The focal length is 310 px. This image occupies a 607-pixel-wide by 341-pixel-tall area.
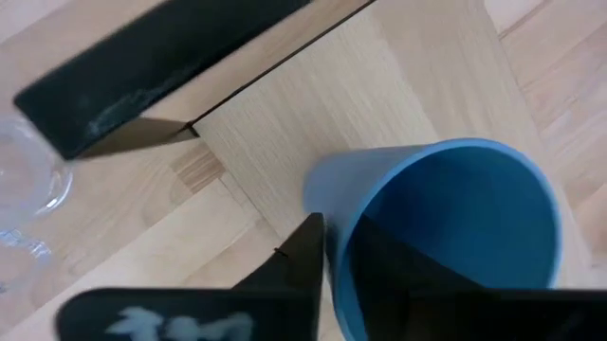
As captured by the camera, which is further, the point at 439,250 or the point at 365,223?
the point at 439,250

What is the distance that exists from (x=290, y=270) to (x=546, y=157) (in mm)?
248

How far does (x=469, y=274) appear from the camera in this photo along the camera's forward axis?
5.04 inches

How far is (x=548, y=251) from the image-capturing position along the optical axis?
0.105m

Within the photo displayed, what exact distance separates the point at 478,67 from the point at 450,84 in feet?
0.079

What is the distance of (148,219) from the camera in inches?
8.46

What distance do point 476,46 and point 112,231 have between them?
0.902 ft

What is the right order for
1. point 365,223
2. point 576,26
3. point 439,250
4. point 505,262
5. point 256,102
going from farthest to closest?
point 576,26
point 256,102
point 439,250
point 505,262
point 365,223

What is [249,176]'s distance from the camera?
0.182 m

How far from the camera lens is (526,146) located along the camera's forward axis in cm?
22.2

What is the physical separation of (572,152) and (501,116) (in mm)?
140

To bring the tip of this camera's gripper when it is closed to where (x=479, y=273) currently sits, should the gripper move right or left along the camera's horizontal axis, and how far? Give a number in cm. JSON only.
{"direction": "right", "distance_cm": 6.1}

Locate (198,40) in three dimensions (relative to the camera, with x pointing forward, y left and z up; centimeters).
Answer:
(4.5, 1.6, 1.9)

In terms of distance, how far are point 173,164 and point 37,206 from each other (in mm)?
89

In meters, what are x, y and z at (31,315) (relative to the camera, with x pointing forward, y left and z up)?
(0.209, 0.187, -0.099)

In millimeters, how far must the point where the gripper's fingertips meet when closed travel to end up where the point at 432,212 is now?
70

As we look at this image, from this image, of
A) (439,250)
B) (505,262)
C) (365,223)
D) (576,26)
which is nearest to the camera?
(365,223)

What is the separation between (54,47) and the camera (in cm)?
18.7

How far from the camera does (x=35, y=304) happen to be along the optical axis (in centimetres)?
20.9

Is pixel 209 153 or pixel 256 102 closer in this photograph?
pixel 256 102

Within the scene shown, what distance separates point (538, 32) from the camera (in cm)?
25.9

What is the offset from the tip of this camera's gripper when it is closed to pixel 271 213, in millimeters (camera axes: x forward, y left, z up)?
(80, 31, -7)

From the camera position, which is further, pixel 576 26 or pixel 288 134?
pixel 576 26

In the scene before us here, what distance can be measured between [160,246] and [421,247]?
175 mm

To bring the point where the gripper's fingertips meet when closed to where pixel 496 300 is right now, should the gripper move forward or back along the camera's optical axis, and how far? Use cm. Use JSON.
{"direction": "back", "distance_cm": 7.5}

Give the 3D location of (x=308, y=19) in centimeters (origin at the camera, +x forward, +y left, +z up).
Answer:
(21.8, -0.3, 10.9)

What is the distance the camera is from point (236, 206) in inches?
8.97
